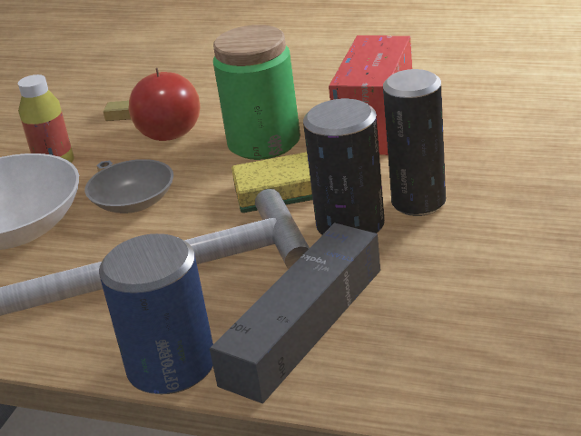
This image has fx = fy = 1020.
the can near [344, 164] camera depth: 90.5 cm
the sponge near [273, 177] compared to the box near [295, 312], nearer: The box
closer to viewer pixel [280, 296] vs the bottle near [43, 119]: Pixel [280, 296]
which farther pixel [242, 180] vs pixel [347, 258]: Pixel [242, 180]
